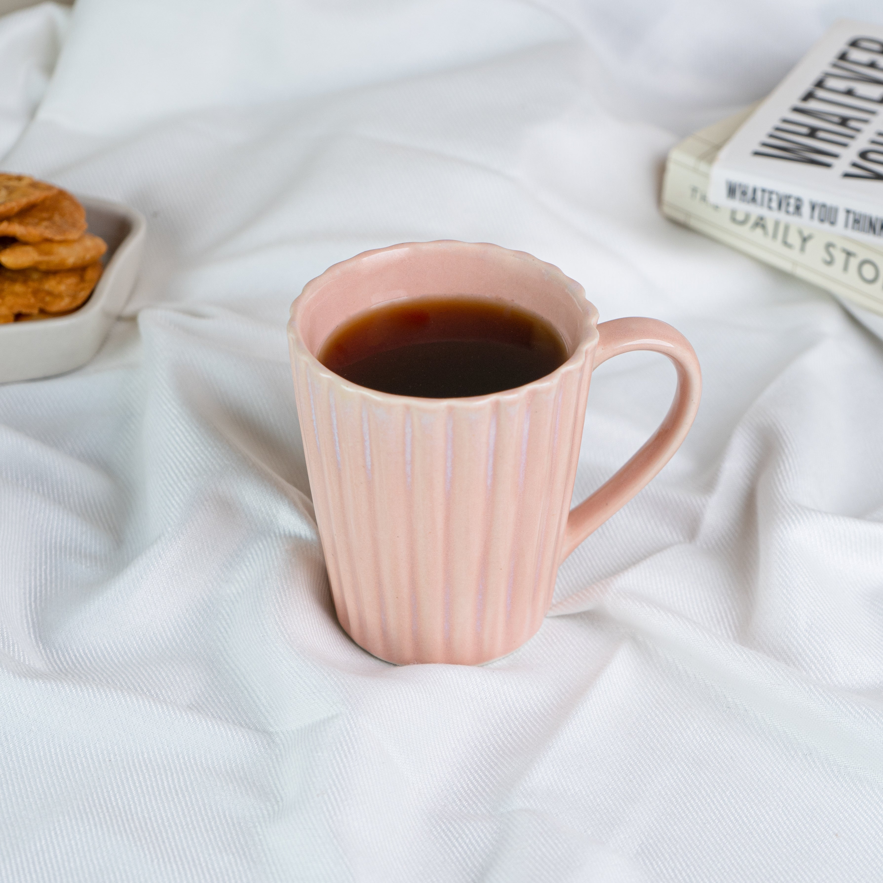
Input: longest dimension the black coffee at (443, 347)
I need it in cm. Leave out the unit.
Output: 7.0
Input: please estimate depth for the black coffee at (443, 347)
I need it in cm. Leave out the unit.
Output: 44.3
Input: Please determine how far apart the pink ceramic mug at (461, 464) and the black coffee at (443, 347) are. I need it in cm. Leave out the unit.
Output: 4.8
